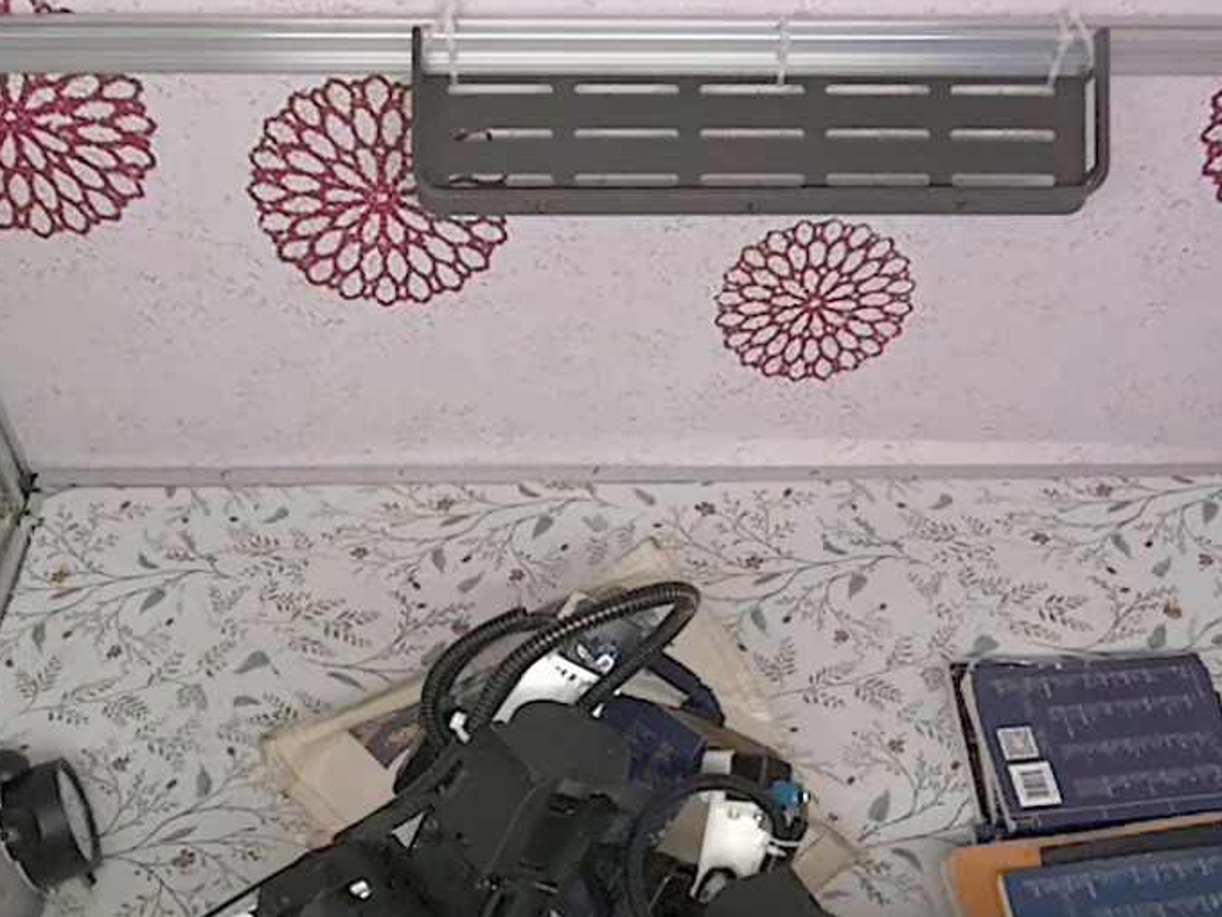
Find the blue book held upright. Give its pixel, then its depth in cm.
(1044, 743), 99.2 cm
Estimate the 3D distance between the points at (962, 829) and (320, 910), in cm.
60.7
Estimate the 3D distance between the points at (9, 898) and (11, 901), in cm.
0.3
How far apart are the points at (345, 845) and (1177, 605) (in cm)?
83.6
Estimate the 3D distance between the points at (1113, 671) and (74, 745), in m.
0.809
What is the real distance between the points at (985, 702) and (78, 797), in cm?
68.4
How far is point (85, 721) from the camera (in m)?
1.066
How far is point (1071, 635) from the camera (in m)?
1.128
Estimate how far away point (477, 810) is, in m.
0.558
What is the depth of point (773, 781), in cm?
77.7
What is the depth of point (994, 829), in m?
0.977
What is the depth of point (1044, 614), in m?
1.141
